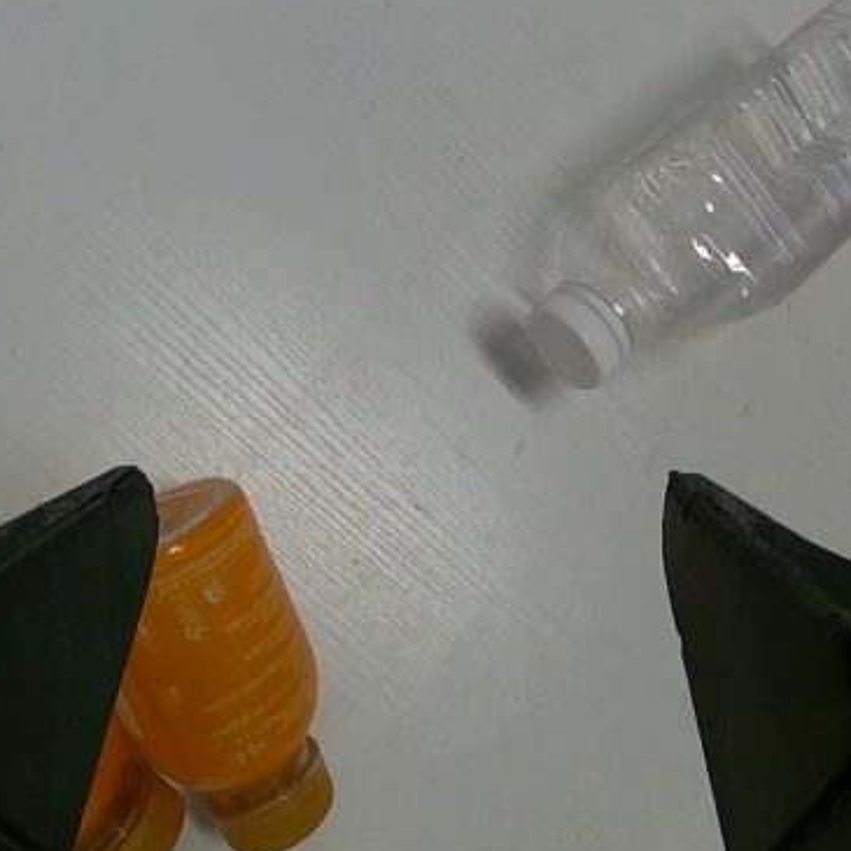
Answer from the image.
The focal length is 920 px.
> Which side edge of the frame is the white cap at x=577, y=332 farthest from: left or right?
left
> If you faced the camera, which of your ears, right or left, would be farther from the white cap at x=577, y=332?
right
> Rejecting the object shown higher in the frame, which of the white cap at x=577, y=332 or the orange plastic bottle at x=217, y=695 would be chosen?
the orange plastic bottle
